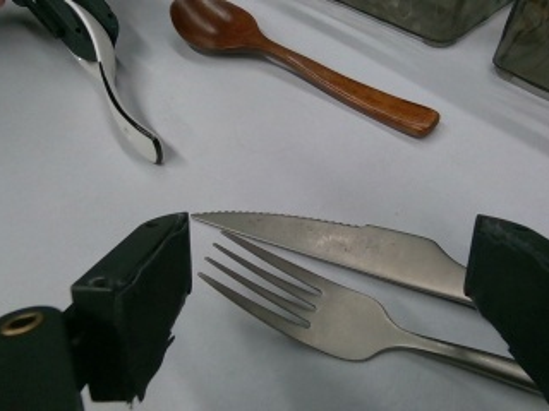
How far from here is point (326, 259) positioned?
0.136 meters

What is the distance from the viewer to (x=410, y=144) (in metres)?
0.162

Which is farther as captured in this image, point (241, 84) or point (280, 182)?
point (241, 84)

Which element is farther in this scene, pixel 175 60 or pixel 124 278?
pixel 175 60

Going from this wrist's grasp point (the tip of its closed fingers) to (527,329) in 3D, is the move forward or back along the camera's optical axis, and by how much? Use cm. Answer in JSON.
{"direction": "back", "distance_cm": 4.2}

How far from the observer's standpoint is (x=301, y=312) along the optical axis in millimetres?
126

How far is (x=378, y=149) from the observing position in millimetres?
163

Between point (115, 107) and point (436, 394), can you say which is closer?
point (436, 394)

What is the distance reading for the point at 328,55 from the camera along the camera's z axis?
21.0 cm

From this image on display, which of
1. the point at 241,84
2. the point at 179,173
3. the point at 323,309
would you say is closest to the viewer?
the point at 323,309

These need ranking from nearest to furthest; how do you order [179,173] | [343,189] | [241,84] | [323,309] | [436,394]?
1. [436,394]
2. [323,309]
3. [343,189]
4. [179,173]
5. [241,84]

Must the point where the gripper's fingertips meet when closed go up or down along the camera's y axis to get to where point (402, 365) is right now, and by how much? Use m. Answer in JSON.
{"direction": "down", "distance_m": 0.042}

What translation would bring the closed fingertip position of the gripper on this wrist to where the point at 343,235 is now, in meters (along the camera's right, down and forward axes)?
(0.012, 0.005, 0.029)

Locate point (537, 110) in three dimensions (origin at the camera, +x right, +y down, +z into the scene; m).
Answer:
(0.119, -0.043, 0.162)

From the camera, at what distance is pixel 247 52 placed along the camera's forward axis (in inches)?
8.69

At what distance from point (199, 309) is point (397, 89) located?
0.456ft

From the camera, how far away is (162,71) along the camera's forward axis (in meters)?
0.229

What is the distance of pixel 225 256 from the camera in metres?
0.145

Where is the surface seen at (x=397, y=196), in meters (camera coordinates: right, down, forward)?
(0.049, -0.004, 0.148)

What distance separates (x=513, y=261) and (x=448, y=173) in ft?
0.269

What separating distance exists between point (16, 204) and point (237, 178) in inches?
4.24

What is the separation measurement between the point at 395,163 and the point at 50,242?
152 millimetres

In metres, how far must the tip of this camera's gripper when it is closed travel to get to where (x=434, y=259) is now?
0.047

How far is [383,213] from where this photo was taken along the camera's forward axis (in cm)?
14.4

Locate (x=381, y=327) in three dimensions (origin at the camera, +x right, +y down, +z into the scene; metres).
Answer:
(0.034, 0.039, 0.118)

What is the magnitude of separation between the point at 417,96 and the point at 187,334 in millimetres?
148

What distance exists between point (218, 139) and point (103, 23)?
0.368ft
